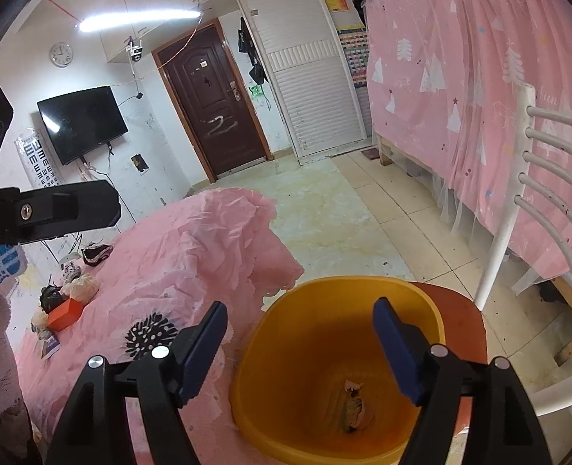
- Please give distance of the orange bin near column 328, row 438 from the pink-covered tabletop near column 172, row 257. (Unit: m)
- I get 0.368 m.
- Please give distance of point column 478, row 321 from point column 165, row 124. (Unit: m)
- I get 3.347 m.
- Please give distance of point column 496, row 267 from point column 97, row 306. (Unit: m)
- I get 0.627 m.
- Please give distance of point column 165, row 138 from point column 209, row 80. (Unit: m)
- I get 0.920 m.
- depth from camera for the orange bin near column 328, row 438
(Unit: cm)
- 28.4 cm.
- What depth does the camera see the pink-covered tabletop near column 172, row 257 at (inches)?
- 9.5 in.
